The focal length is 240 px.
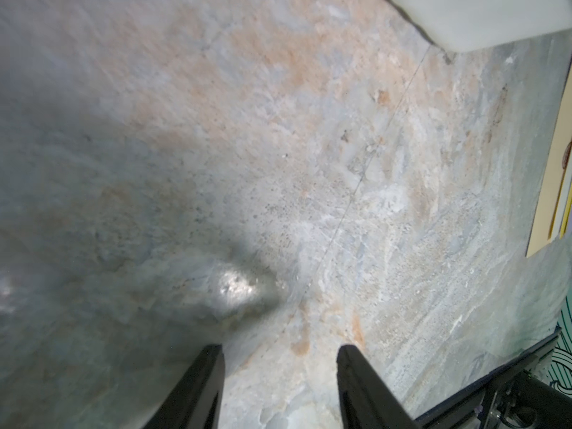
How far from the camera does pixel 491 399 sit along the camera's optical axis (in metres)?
0.307

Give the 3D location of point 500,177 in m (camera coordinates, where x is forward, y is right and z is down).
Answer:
(0.213, 0.185, -0.030)

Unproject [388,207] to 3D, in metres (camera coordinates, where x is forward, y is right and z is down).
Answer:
(0.139, 0.058, -0.004)

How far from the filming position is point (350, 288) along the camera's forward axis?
0.134 m

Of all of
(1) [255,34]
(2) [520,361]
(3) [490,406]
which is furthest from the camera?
(2) [520,361]

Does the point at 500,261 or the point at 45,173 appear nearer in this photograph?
the point at 45,173

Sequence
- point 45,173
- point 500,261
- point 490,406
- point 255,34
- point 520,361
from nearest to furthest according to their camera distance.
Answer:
point 45,173 < point 255,34 < point 500,261 < point 490,406 < point 520,361

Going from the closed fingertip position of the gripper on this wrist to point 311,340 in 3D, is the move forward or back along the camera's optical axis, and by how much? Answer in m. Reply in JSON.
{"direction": "forward", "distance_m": 0.031}

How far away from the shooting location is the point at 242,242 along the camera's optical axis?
9.4 centimetres

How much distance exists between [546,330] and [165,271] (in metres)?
0.666

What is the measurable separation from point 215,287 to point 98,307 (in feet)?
0.118

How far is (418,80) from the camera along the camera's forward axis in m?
0.132

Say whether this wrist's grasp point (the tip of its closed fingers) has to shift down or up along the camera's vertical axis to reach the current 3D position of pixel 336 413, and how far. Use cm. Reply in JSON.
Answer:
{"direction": "down", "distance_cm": 6.5}

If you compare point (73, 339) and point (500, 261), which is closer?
point (73, 339)

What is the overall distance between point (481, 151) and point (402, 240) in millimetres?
101

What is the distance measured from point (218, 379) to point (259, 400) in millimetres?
40

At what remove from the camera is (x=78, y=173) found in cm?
6.4

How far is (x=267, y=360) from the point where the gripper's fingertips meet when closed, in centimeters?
2.2

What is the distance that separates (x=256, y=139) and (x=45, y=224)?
0.066m

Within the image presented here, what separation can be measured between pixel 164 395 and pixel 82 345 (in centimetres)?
3.5

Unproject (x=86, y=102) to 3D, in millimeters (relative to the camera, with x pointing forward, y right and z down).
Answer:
(63, -53, -28)

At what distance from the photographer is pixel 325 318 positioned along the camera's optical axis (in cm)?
12.8

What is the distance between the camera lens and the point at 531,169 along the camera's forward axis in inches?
9.72

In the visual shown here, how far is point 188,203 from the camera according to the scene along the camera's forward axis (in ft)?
0.265

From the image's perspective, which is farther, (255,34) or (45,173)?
(255,34)

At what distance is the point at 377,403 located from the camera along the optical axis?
6.4cm

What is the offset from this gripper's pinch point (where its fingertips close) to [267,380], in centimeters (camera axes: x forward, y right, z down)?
(2.0, -0.6, 2.3)
